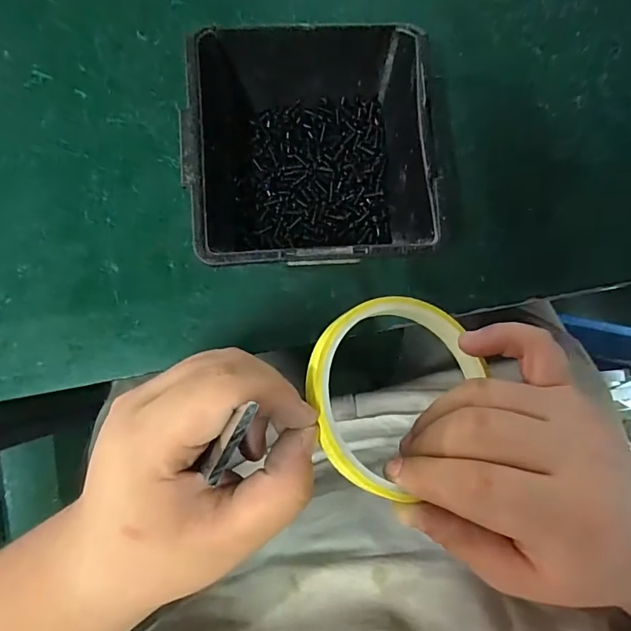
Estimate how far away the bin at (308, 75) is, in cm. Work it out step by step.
Endpoints: (181, 145), (433, 145)
Actual size: about 13.6 cm
Size in the image = 433 - 181 = 252 px
Focal length: about 460 px
Distance from the camera = focal length * actual size / size in the image = 460 * 13.6 / 252 = 24.8 cm
